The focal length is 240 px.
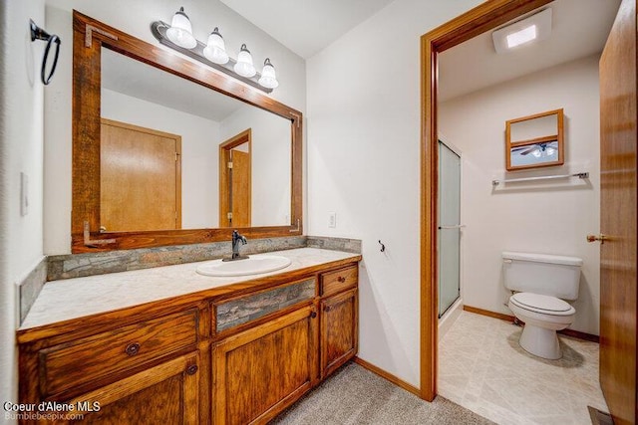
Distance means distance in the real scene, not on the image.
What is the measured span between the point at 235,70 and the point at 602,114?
224cm

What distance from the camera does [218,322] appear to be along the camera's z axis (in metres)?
0.96

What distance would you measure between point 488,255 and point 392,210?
170 centimetres

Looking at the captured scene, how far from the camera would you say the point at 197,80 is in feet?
4.61

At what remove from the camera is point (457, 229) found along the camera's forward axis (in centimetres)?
258

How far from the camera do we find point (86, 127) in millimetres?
1057

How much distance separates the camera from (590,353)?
1807 mm

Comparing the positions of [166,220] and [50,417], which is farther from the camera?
[166,220]

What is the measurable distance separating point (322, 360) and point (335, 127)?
5.36ft

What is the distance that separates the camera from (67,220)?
1016 millimetres

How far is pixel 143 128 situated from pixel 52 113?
326mm

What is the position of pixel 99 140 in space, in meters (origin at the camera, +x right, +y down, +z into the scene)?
(-1.02, -0.33, 1.09)

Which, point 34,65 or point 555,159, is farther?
point 555,159

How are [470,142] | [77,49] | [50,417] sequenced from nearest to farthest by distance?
[50,417] < [77,49] < [470,142]

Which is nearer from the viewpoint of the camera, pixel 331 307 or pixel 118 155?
pixel 118 155

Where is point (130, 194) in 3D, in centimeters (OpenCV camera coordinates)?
(-96, -9, 120)

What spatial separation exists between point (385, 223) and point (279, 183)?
0.90m

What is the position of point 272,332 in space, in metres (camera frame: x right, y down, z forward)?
(-0.23, 0.60, 1.16)

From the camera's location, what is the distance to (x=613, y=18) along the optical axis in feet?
5.32

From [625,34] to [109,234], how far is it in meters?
2.51

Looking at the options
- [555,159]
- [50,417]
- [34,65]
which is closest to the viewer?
[50,417]

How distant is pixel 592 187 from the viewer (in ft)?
6.51

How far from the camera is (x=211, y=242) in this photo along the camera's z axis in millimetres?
1475
